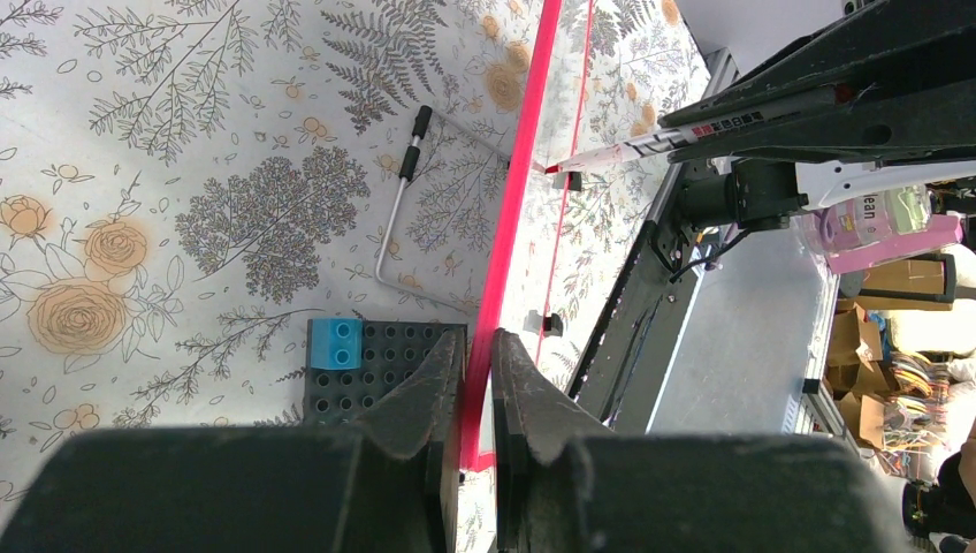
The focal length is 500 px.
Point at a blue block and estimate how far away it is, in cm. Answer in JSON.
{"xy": [334, 333], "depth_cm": 31.6}
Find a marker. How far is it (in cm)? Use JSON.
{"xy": [655, 143], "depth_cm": 22.1}
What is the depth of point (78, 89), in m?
0.263
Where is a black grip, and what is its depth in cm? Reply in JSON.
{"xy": [421, 121], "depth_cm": 39.6}
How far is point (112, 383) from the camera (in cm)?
26.2
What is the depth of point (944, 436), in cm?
255.1
